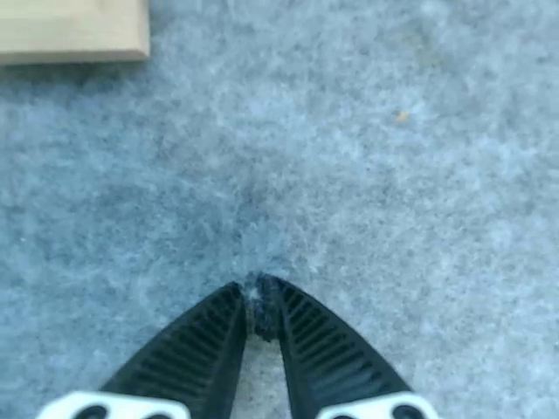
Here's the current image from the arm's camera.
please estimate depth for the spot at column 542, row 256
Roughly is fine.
Approximately 0.12 m.

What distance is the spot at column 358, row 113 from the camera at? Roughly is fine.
Approximately 0.12 m.

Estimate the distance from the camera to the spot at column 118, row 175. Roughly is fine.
Approximately 0.12 m.

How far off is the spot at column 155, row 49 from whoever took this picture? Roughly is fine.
Approximately 0.12 m.

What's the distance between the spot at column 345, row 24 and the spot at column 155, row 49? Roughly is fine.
Approximately 0.06 m.

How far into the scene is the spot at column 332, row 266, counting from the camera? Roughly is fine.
Approximately 0.12 m.

